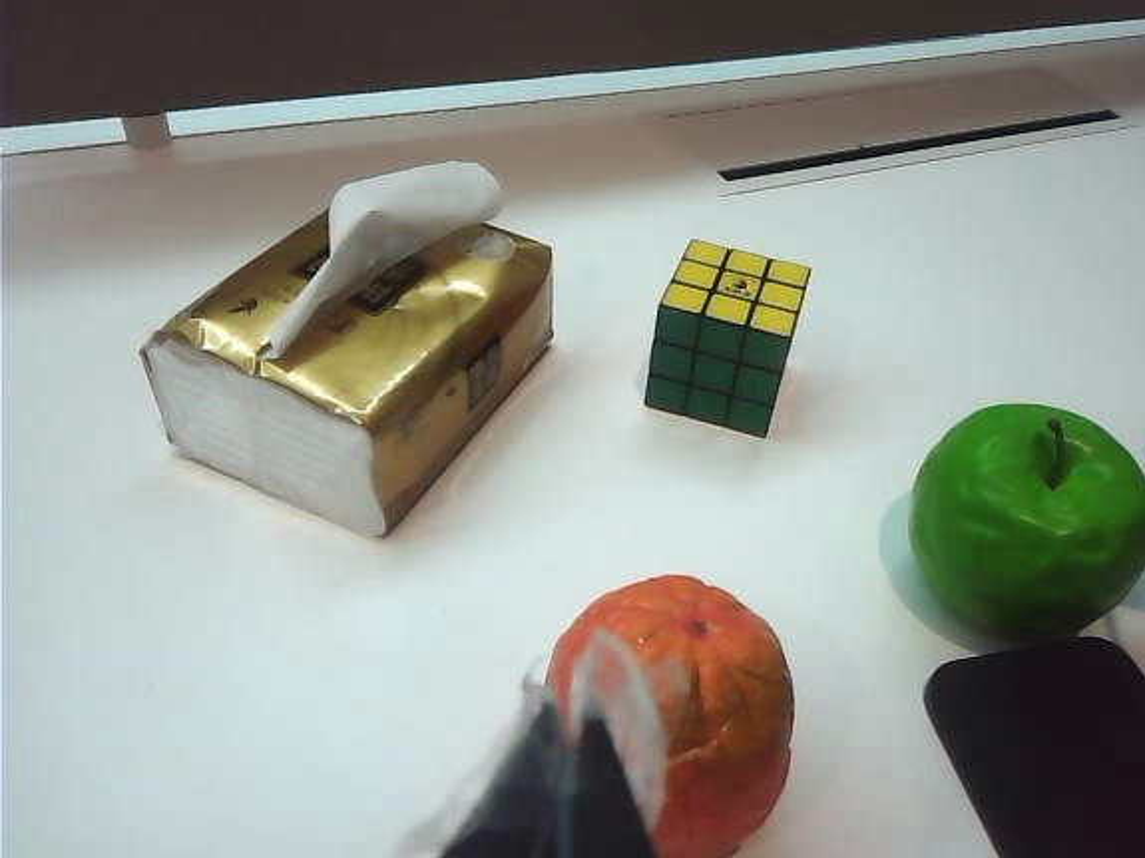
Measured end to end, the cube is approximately 7.8 centimetres.
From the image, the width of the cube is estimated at 5.5 centimetres.
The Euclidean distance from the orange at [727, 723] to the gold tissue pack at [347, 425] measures 16.1 centimetres.
